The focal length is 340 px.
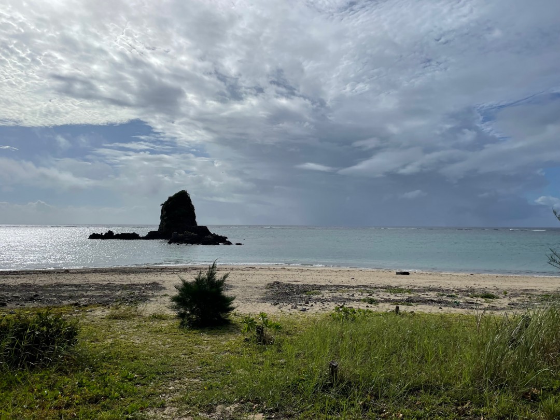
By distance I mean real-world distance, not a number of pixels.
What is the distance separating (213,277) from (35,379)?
230 inches

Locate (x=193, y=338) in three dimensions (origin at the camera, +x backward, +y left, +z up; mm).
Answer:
(-8781, 2207, -3294)

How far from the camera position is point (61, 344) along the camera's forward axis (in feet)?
22.8

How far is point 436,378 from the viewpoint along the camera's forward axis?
237 inches

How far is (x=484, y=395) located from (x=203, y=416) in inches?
172

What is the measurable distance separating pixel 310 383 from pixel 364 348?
1.64m

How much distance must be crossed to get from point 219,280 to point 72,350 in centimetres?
497

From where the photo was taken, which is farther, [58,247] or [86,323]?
[58,247]

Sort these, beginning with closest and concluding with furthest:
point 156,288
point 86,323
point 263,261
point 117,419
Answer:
point 117,419 < point 86,323 < point 156,288 < point 263,261

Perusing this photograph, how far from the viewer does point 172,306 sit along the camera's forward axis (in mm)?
10961

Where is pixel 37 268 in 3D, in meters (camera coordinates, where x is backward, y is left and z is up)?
(-33.38, 23.55, -5.67)

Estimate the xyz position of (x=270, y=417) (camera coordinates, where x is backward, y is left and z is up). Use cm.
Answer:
(-503, 14, -303)

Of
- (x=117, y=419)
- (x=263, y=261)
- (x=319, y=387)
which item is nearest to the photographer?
(x=117, y=419)

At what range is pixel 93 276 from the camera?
996 inches

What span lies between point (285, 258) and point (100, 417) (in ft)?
139

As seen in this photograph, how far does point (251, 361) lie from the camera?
272 inches

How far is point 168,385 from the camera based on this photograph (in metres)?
5.96

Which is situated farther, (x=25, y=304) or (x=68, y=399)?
(x=25, y=304)

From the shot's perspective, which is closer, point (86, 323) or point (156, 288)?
point (86, 323)

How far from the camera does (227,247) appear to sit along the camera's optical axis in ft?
226

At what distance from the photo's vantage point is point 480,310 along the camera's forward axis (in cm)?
1402

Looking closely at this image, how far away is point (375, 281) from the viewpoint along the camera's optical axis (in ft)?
81.3

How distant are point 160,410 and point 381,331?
16.2 feet
